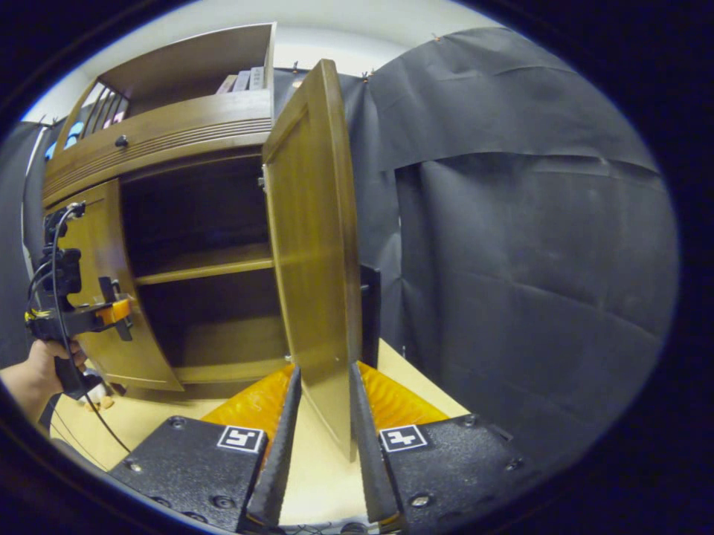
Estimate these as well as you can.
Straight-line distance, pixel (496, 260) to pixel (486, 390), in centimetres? About 48.1 cm, straight-line.
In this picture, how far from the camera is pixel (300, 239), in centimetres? Somewhere near 20.5 cm.
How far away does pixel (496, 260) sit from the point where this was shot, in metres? It's about 0.573 m away.
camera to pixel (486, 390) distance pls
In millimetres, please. Maybe 610 mm.
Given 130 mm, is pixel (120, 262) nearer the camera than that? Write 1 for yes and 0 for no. 0
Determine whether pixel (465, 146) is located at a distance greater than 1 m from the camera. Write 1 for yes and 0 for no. 0
